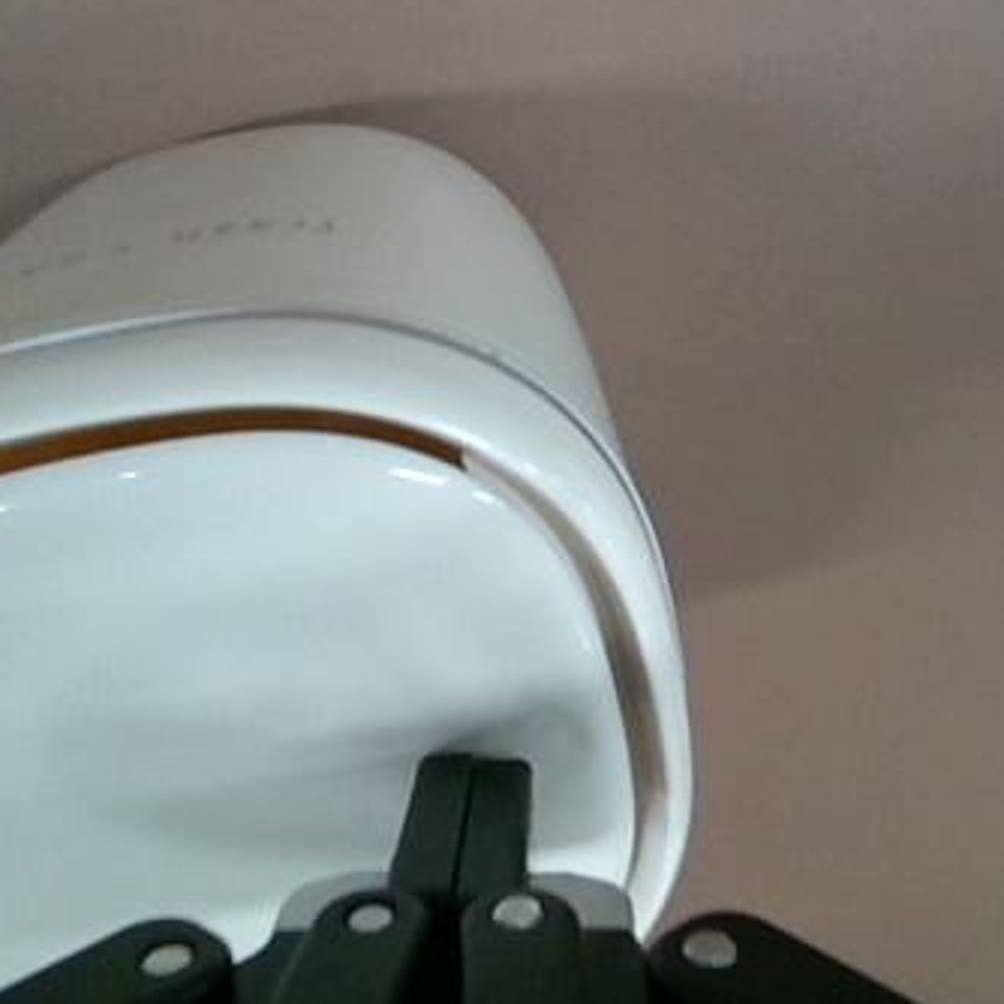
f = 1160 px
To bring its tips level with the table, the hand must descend 13.5 cm.
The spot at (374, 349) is 12.9 cm above the table.
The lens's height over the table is 24.7 cm.
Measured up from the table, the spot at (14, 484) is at 13.7 cm.
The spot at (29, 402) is 13.1 cm above the table.
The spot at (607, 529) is 13.6 cm above the table.
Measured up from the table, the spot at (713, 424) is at 0.0 cm.
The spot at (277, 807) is 13.7 cm above the table.
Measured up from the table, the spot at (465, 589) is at 13.9 cm.
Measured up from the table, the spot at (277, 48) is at 0.0 cm.
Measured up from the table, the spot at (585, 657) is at 13.9 cm.
